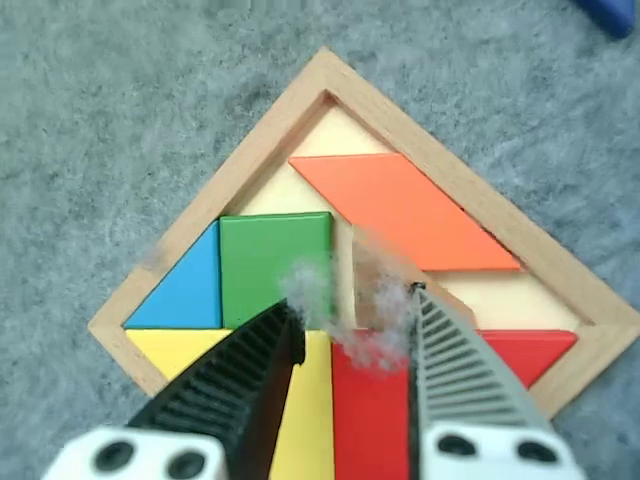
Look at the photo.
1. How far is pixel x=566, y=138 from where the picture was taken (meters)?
~0.133m.
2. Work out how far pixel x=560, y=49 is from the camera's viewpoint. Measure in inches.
~5.3in.
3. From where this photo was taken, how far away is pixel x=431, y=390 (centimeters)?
~8.9cm.
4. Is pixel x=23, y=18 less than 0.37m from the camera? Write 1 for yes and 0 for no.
1
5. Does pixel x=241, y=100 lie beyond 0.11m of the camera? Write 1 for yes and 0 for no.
1
